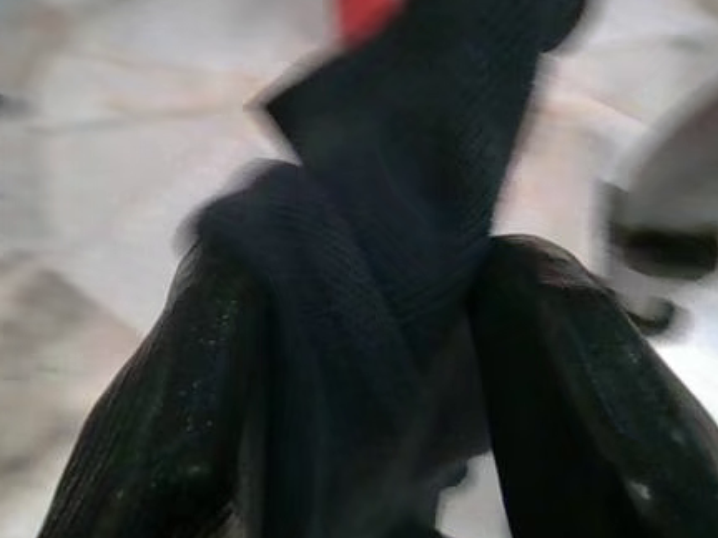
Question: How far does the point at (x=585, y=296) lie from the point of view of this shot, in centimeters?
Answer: 7.2 centimeters

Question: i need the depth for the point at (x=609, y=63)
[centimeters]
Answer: 93.7 centimeters

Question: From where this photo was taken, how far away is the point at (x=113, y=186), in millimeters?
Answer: 920 millimeters

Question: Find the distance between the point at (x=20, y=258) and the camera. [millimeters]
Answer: 911 millimeters

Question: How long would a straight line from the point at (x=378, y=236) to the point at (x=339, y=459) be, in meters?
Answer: 0.029 meters

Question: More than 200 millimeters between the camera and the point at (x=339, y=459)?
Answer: no

